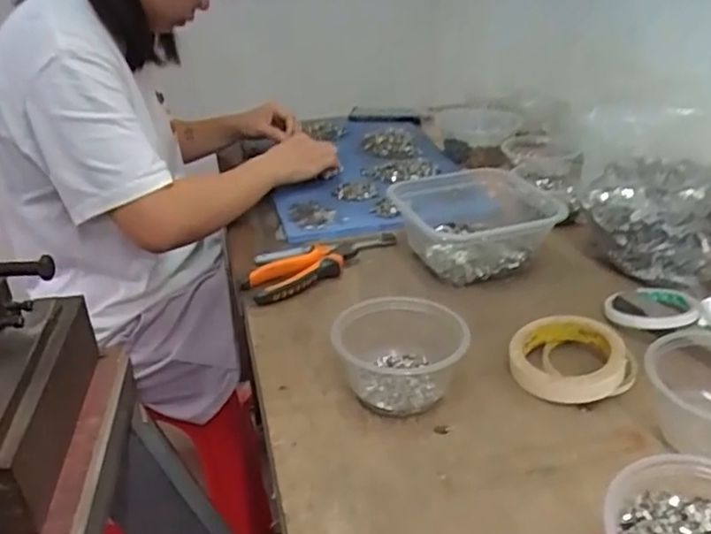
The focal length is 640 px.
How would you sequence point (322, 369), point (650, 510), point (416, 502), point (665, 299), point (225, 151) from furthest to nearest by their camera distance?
point (225, 151)
point (665, 299)
point (322, 369)
point (416, 502)
point (650, 510)

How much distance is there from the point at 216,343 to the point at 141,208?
259 mm

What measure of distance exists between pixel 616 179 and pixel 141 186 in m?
0.554

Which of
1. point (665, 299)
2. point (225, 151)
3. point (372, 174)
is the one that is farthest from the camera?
point (225, 151)

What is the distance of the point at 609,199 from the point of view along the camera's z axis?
707 millimetres

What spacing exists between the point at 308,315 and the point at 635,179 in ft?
1.288

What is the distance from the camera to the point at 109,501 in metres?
0.791

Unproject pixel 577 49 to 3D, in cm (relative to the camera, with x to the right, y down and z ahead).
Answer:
(38.5, -37.8, 110.2)

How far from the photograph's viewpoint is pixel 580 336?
0.604 m

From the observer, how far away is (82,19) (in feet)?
2.496

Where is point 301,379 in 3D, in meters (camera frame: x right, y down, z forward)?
(-0.050, 0.103, 0.582)

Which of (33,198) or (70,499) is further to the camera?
(33,198)

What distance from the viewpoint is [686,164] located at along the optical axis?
0.760 metres

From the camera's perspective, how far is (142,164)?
75.7 cm

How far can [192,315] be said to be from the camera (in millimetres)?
949

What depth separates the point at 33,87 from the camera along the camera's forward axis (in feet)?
2.451

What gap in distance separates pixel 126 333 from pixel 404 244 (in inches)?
16.52

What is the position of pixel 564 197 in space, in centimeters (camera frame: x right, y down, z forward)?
(28.2, -9.4, 85.8)

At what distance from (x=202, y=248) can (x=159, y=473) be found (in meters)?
0.369

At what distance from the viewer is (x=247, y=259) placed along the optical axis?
34.41 inches

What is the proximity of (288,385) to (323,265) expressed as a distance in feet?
0.615

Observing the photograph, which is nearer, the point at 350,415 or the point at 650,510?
the point at 650,510

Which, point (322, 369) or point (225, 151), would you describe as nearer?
point (322, 369)
